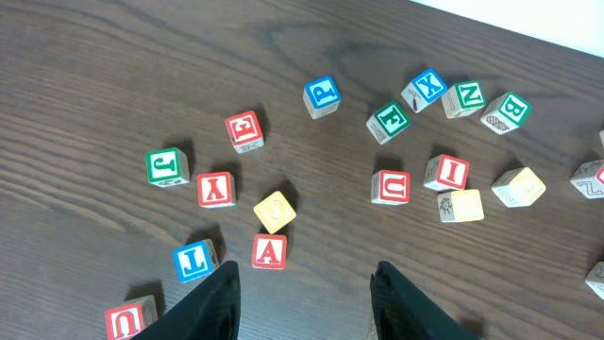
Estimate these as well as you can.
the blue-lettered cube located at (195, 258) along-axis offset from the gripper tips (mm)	141
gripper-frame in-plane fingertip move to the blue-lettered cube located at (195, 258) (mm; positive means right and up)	(-97, -120)
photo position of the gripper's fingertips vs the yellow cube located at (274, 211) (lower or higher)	lower
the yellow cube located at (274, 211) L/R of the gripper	left
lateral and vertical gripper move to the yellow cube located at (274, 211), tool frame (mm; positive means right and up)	(-28, -89)
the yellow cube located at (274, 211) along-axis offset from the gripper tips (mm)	171
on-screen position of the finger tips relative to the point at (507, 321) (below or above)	above
